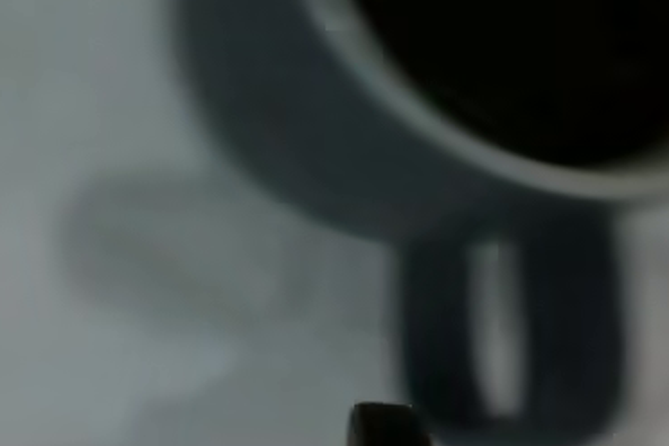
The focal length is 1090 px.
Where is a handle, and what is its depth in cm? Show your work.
Location: (567, 256)
Opposite edges: (402, 343), (622, 325)
Span in pixels = sqrt((622 - 402)^2 + (343 - 325)^2) = 221 px
Actual span ≈ 4.7 cm
Distance from the camera = focal length * actual span / span in pixels = 1090 * 4.7 / 221 = 23.2 cm
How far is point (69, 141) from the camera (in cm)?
22.4
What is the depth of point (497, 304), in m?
0.23
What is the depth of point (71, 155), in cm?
22.4
